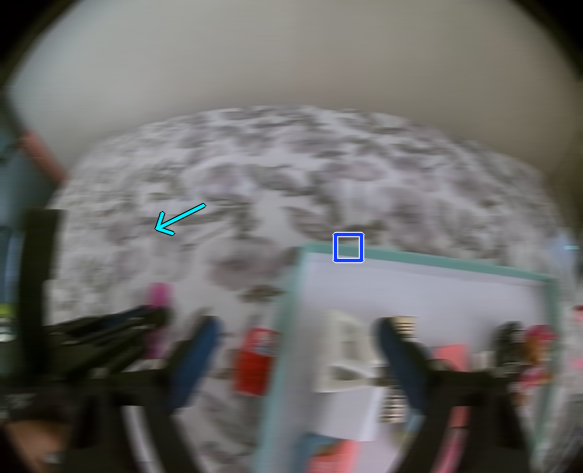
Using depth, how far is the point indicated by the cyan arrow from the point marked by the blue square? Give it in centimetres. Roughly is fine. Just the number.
22
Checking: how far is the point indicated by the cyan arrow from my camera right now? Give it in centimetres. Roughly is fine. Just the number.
24
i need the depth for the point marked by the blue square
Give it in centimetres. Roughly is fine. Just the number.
17
